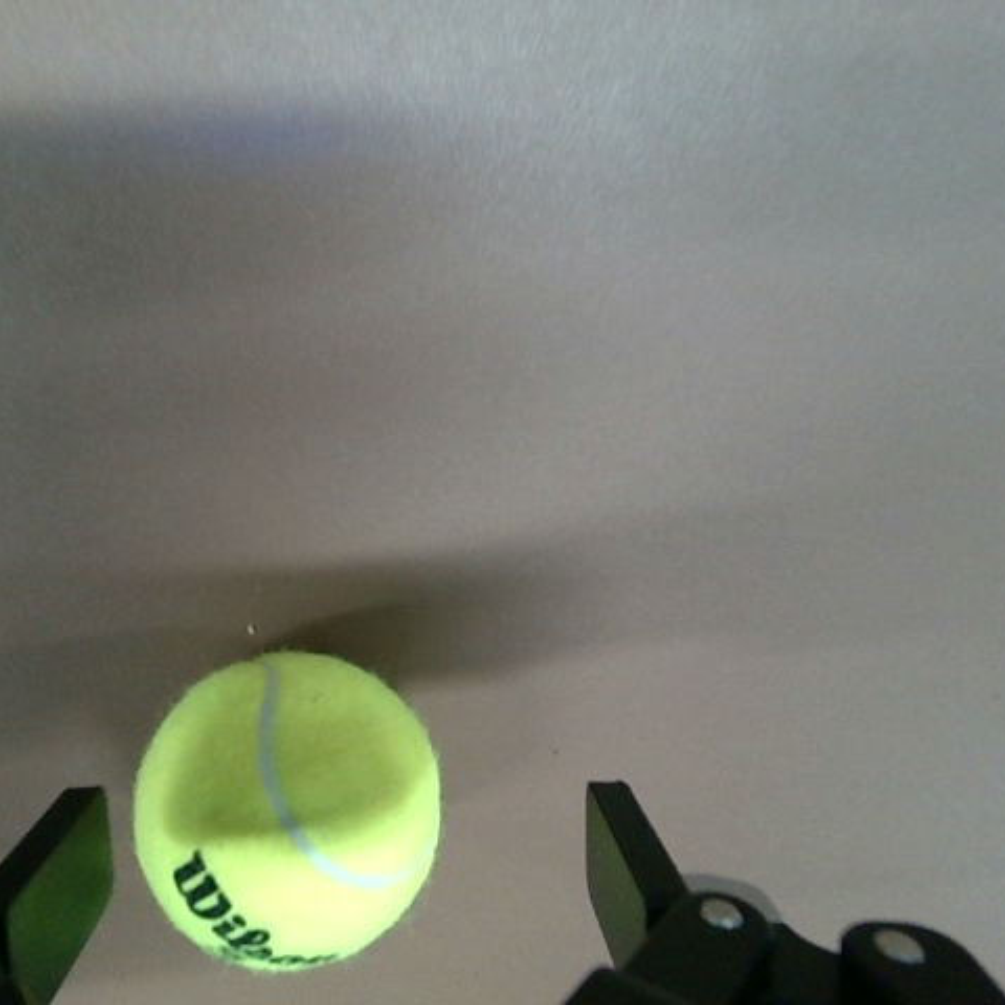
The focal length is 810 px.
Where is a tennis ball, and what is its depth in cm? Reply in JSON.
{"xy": [287, 779], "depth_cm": 15.8}
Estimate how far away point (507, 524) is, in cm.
19.4
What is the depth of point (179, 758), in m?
0.162
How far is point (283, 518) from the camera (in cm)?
18.7
